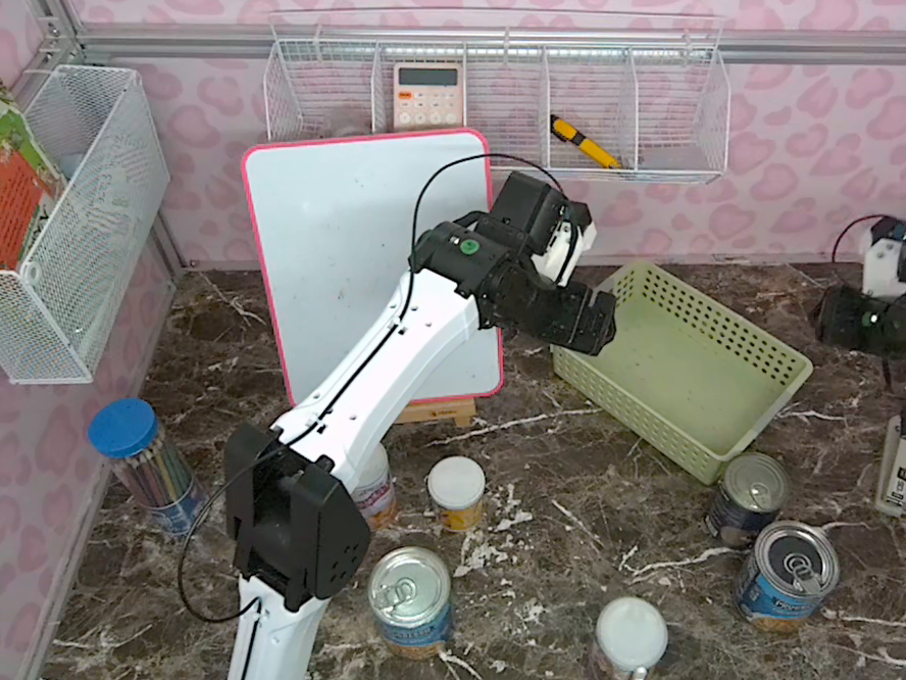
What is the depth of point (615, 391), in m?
0.987
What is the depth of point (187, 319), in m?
1.175
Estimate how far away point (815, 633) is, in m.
0.862
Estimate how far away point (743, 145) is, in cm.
111.3
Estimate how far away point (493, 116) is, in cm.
104.8
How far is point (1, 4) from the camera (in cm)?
86.4
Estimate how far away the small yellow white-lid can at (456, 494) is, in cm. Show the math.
Actual span ≈ 9.0 cm
Endpoints: (456, 456), (456, 531)
Span in the image = 531 − 456 = 75 px
Focal length ≈ 760 px
Distance from the camera = focal length × actual span / span in the image = 760 × 9.0 / 75 = 91.2 cm
